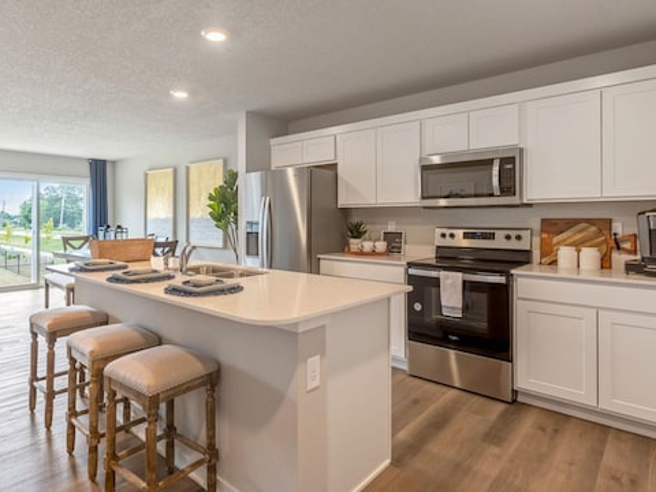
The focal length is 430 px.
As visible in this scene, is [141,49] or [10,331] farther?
[10,331]

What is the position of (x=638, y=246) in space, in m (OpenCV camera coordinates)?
(2.03, 0.00, 3.05)

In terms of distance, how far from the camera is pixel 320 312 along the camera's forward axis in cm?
161

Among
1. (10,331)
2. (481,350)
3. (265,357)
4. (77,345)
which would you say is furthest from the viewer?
(10,331)

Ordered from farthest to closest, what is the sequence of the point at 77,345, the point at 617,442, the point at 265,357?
the point at 617,442, the point at 77,345, the point at 265,357

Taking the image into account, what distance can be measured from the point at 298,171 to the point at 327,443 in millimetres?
2775

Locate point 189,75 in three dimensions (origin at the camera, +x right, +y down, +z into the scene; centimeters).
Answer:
(-117, -142, 352)

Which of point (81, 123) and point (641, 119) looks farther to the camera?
point (81, 123)

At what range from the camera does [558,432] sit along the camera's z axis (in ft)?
8.97

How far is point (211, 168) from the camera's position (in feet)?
20.8

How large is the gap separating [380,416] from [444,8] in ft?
7.55

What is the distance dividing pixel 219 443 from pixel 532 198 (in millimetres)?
2740

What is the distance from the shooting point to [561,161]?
3.19m

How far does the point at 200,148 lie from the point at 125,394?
535 cm

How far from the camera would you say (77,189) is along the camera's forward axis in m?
8.03

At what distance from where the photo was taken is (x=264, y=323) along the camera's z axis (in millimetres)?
1452

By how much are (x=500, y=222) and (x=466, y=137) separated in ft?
2.51

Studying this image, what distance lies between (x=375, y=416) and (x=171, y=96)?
347cm

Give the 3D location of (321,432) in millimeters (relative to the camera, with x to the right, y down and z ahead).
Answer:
(-31, 774, 1796)

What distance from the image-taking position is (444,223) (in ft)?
13.3

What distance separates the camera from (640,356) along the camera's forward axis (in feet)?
8.76

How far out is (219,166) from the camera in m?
6.21

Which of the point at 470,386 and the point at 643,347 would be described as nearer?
the point at 643,347
